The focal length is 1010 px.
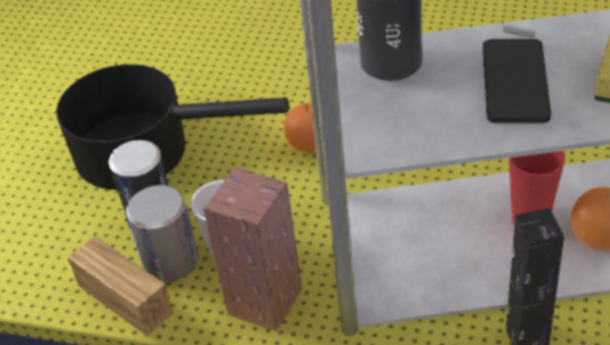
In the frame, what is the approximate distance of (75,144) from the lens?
139.9 cm

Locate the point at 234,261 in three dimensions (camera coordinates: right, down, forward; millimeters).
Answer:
(-81, 103, 1175)

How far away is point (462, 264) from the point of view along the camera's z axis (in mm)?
1280

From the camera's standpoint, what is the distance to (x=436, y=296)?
49.10 inches

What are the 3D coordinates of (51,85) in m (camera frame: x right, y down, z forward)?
(-0.405, -0.138, 1.626)

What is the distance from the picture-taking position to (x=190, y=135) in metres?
1.51

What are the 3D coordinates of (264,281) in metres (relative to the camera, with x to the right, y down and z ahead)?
(-0.047, 0.126, 1.174)

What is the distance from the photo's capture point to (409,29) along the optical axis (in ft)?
3.60

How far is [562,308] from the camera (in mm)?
1226

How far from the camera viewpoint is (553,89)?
111.5cm

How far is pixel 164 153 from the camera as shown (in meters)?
1.43

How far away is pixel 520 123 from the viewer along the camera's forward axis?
1078mm
